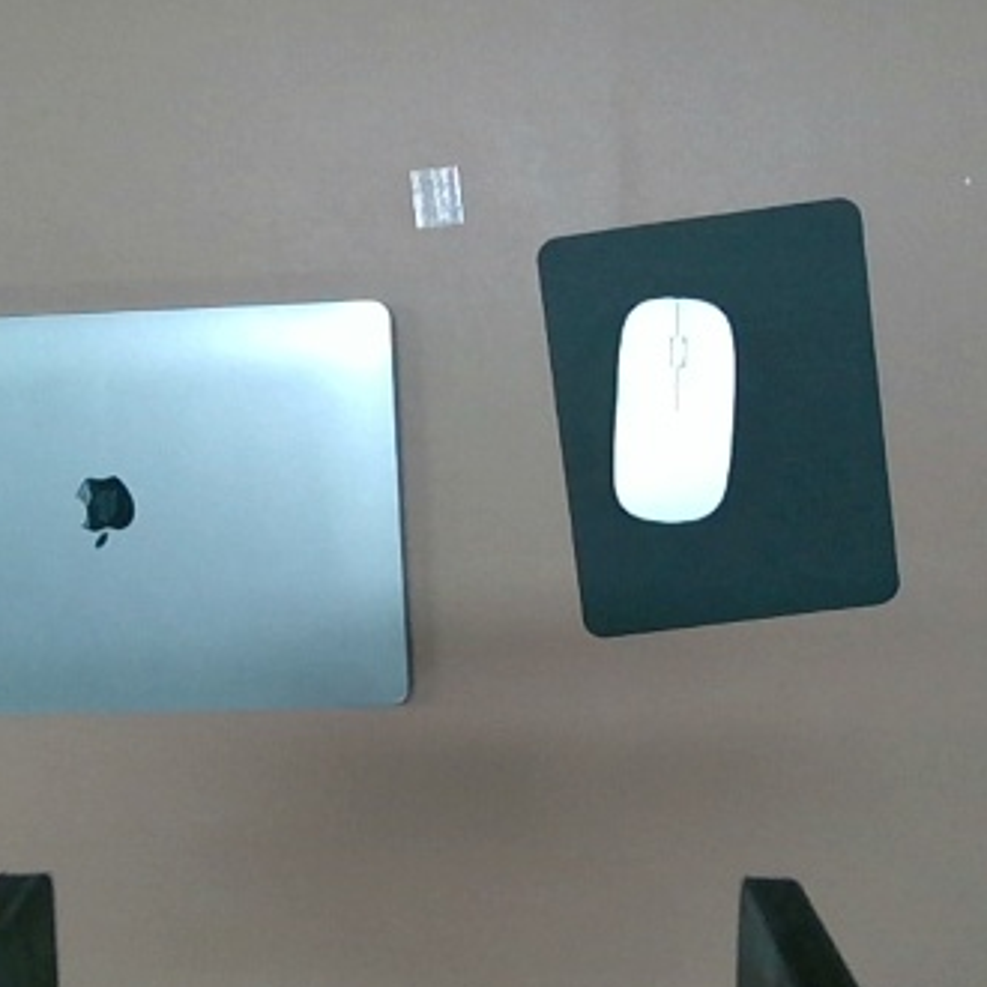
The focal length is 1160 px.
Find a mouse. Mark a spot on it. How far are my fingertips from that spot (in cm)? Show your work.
Where the fingertips would meet: at (400, 905), depth ≈ 16.4 cm
Mouse: at (674, 447), depth ≈ 59.5 cm
Ahead = object depth - fingertip depth = 59.5 - 16.4 = 43.1 cm
Right of the fingertips ≈ 11.3 cm
Down from the fingertips ≈ -7.3 cm
Straight-line distance = sqrt(ahead^2 + right^2 + down^2) = sqrt(43.1^2 + 11.3^2 + (-7.3)^2) = 45.2 cm
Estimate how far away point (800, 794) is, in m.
0.608
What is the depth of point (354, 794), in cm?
62.3
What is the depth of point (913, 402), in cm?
58.5
